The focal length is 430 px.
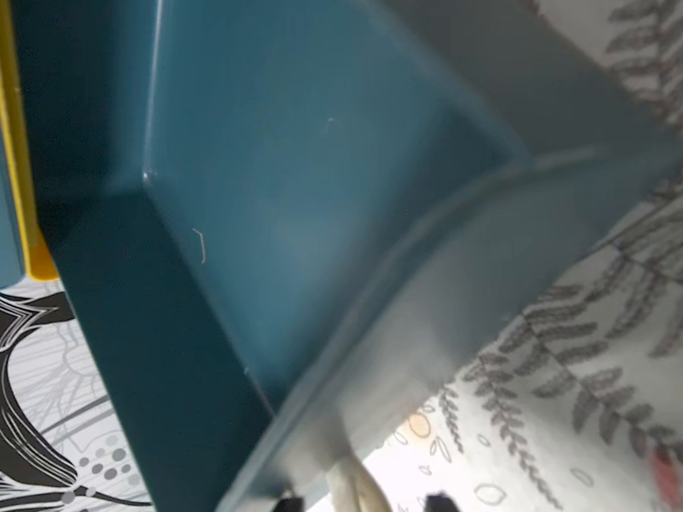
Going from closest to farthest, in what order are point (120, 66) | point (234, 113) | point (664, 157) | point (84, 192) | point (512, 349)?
point (664, 157)
point (512, 349)
point (234, 113)
point (120, 66)
point (84, 192)

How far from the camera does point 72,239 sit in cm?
21.3

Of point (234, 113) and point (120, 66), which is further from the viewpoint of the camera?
point (120, 66)

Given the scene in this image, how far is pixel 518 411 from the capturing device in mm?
104

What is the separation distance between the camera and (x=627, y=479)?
0.284 ft

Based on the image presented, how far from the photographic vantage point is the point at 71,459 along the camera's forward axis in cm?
52.1

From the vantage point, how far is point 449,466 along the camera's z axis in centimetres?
12.6

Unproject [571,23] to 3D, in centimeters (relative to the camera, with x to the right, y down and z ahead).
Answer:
(4.4, -4.1, 8.1)

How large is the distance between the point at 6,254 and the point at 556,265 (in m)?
0.208

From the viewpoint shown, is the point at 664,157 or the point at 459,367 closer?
the point at 664,157

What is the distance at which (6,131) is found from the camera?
149 millimetres

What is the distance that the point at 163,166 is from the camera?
22.3 cm

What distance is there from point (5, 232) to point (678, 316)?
22.0cm

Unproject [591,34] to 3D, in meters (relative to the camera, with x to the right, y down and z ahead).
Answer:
(0.047, -0.038, 0.079)

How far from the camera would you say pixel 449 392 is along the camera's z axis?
121 millimetres

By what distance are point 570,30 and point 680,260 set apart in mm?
45

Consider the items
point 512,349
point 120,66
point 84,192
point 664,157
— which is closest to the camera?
point 664,157

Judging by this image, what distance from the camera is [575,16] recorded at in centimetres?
8.1

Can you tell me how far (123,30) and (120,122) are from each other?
0.043 metres

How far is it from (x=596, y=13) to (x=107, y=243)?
0.213 m

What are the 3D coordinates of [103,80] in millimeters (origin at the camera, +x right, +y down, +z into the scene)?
(-102, -70, 194)

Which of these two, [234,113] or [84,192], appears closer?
[234,113]

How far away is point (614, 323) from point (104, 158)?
22.6 centimetres
